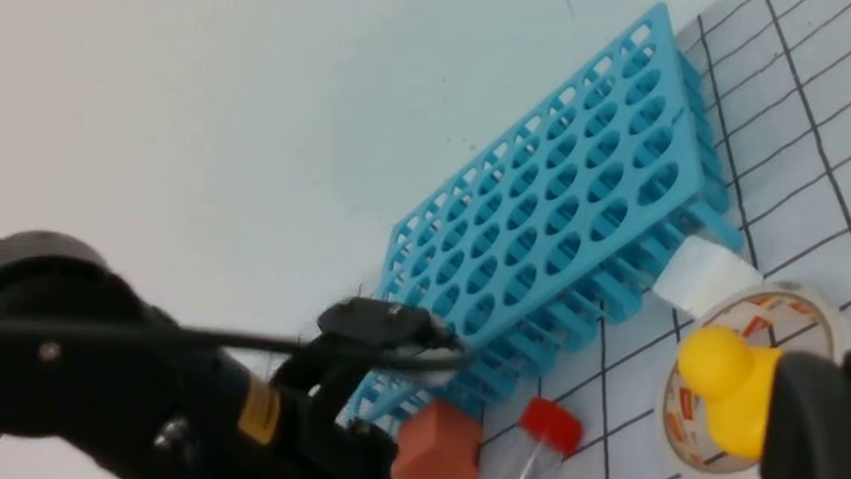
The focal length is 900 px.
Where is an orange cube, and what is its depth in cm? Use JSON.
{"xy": [438, 440], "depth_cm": 46.2}
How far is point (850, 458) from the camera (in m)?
0.086
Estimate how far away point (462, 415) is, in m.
0.489
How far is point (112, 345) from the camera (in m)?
0.306
